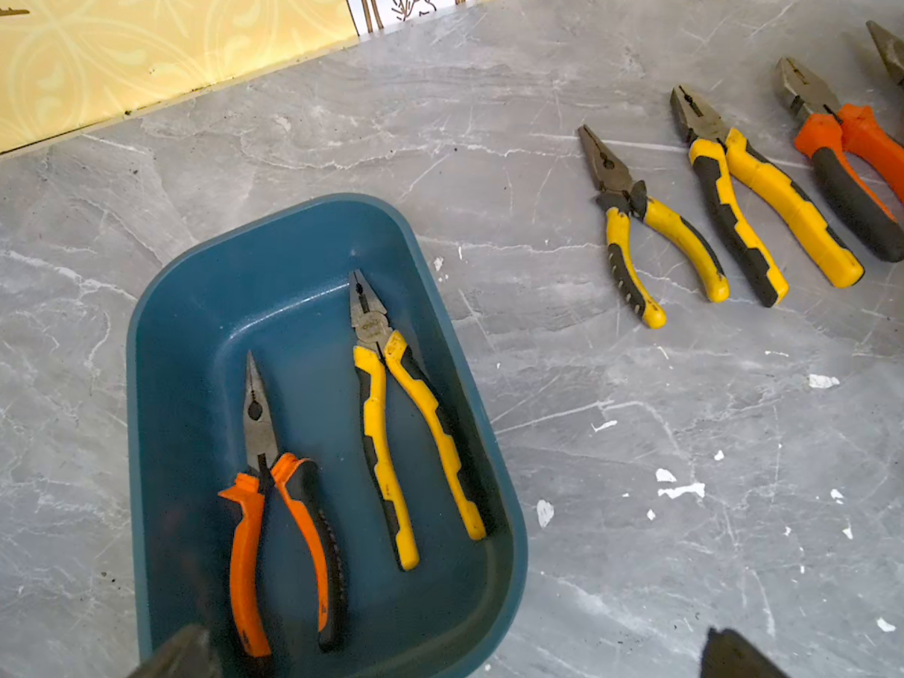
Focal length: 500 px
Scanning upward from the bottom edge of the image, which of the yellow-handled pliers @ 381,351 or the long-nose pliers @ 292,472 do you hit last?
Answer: The yellow-handled pliers
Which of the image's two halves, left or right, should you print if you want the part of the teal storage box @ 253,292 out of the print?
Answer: Right
